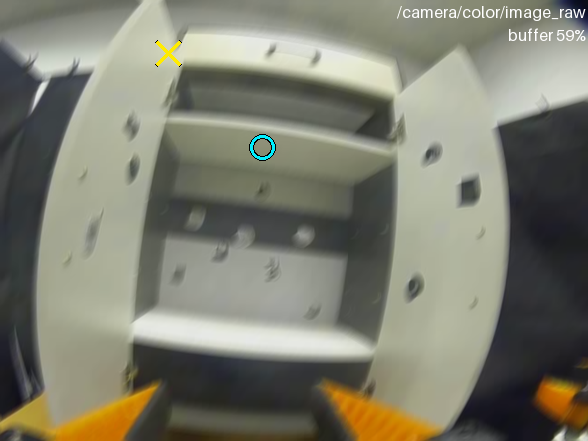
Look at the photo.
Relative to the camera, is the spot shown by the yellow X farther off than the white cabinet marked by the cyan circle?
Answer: No
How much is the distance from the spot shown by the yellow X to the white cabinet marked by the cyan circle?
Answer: Roughly 313 millimetres
